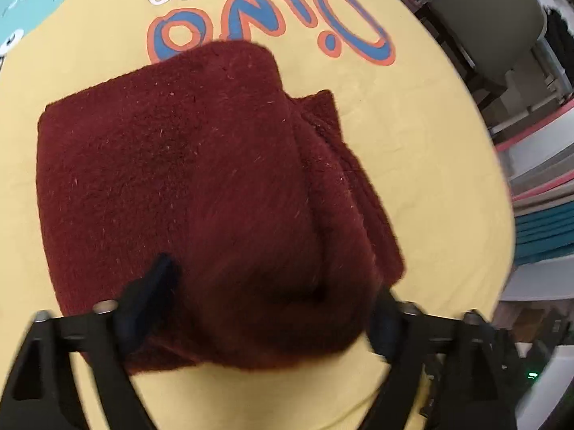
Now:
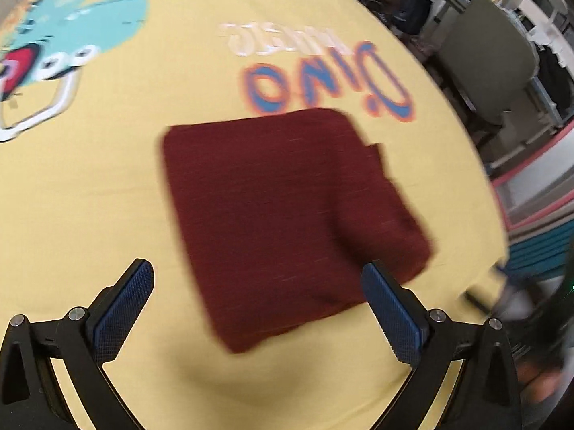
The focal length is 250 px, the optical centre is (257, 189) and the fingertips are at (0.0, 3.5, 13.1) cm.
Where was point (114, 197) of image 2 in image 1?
[13, 195]
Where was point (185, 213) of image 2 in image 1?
[41, 211]
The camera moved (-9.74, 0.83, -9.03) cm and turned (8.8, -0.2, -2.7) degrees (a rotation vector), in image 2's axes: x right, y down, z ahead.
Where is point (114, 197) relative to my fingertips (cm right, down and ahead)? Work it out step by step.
Same point in image 1: (13, 195)
Lens distortion: too large to triangulate
Depth by eye ≈ 26.2 cm
Right of the camera ≈ -16.9 cm
Down from the camera ≈ 0.9 cm
From the fingertips = (right, down, depth) - fingertips = (-16.9, 0.9, 26.2) - (0.0, 3.5, 13.1) = (-16.9, -2.6, 13.1) cm
Between the fingers? no
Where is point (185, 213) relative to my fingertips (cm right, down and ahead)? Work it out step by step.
Same point in image 1: (41, 211)
Lens distortion: too large to triangulate
Depth by eye ≈ 24.5 cm
Right of the camera ≈ -7.2 cm
Down from the camera ≈ 2.4 cm
From the fingertips = (right, down, depth) - fingertips = (-7.2, 2.4, 24.5) - (0.0, 3.5, 13.1) = (-7.2, -1.1, 11.4) cm
Between the fingers? no
